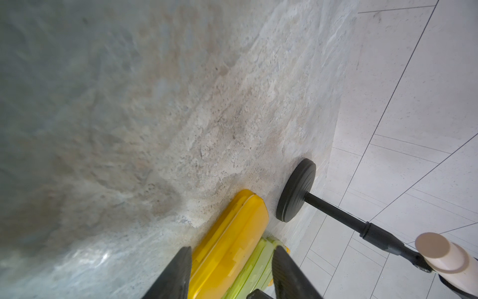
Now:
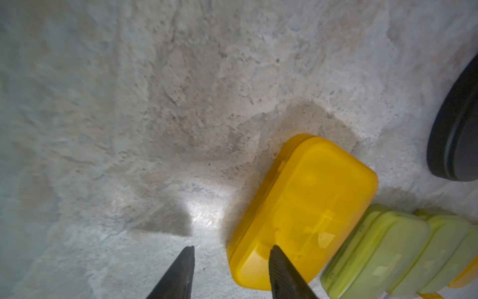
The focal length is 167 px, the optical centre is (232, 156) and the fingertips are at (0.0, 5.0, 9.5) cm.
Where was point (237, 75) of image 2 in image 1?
[234, 150]
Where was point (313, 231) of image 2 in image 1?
[240, 251]
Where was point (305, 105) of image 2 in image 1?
[251, 173]
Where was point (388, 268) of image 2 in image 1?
[256, 276]
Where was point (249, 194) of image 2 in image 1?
[209, 225]
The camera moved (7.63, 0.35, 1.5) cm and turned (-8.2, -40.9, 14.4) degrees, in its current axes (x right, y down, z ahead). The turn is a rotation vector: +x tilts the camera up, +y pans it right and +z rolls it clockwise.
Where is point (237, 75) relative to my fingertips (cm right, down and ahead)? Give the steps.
Match in image 1: (234, 150)
Lens distortion: small
With the camera's turn undone = (234, 150) rotated by (8.2, 40.9, -14.4) degrees = (374, 99)
Shift in x = 374 − 237 = 137 px
Pixels from centre = 374 − 232 = 142 px
Depth = (focal length × move right − pixels from centre × move ahead) ÷ shift = (167 × 7.63 − 142 × 1.5) ÷ 137 = (1274.21 − 213) ÷ 137 = 1061.21 ÷ 137 = 7.7 cm
Right of the camera ≈ 0.2 cm
Down from the camera ≈ -3.5 cm
Offset = (right, down, depth) − fingertips = (0.2, -3.5, 7.7) − (0.0, 5.0, 9.5) = (0.2, -8.5, -1.8) cm
Between the fingers? no
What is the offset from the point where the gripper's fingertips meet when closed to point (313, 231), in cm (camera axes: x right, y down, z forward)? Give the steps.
Match in image 1: (240, 251)
Lens distortion: small
With the camera's turn undone = (240, 251) rotated by (8.2, 40.9, -14.4) degrees = (417, 229)
Shift in x = 417 − 313 = 104 px
Pixels from centre = 417 − 232 = 185 px
Depth = (focal length × move right − pixels from centre × move ahead) ÷ shift = (167 × 7.63 − 185 × 1.5) ÷ 104 = (1274.21 − 277.5) ÷ 104 = 996.71 ÷ 104 = 9.6 cm
Right of the camera ≈ 4.6 cm
Down from the camera ≈ 4.0 cm
Offset = (right, down, depth) − fingertips = (4.6, 4.0, 9.6) − (0.0, 5.0, 9.5) = (4.6, -1.0, 0.1) cm
Between the fingers? maybe
